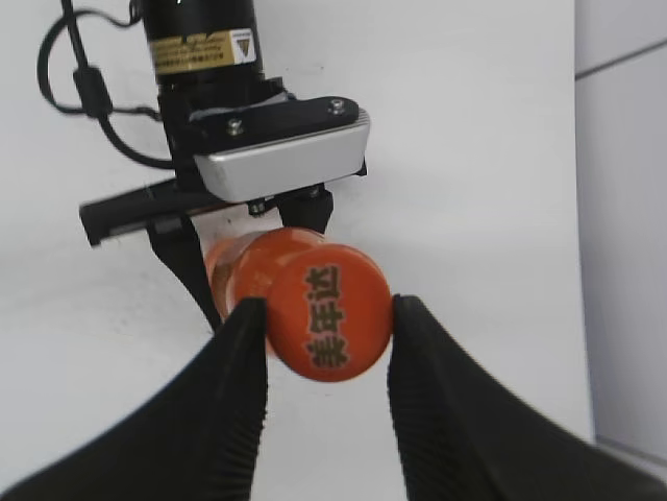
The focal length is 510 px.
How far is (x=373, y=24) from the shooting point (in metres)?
0.458

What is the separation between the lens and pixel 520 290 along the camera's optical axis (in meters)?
0.488

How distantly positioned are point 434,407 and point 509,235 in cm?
43.8

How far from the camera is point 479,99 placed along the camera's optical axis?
490mm

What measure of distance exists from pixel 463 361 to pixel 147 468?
0.172 feet

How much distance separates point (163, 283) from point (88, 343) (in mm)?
65

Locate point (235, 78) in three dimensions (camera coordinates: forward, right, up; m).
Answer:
(0.252, -0.050, 0.075)

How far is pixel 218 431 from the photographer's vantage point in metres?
0.071

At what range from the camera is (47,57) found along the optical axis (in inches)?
14.04

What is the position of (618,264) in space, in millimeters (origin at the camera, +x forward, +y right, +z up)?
(543, 298, -35)

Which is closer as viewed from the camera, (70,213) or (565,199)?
(70,213)

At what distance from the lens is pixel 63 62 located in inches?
14.59

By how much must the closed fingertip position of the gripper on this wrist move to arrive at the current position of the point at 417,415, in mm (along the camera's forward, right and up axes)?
(-30, 16, -7)

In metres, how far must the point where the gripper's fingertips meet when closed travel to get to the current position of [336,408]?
0.321

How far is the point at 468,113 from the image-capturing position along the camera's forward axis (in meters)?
0.485

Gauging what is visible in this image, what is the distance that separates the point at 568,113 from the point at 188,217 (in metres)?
0.415

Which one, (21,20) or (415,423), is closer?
(415,423)

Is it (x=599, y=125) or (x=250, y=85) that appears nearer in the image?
(x=250, y=85)

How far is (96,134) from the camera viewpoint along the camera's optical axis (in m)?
0.377

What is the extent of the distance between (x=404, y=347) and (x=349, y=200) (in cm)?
34.3

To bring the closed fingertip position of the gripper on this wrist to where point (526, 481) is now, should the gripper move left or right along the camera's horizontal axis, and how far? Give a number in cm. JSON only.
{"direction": "right", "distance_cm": 2.2}

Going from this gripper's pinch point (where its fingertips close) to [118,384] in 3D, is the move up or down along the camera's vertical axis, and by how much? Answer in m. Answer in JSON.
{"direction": "down", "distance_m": 0.084}

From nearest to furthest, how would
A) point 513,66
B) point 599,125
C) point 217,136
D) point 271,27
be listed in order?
point 217,136
point 271,27
point 513,66
point 599,125

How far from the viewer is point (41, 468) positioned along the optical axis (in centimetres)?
35.0

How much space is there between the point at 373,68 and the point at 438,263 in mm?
184

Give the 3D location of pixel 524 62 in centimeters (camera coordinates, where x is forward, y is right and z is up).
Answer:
(50.8, 18.6, 16.7)

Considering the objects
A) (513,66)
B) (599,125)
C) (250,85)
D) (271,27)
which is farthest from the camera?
(599,125)
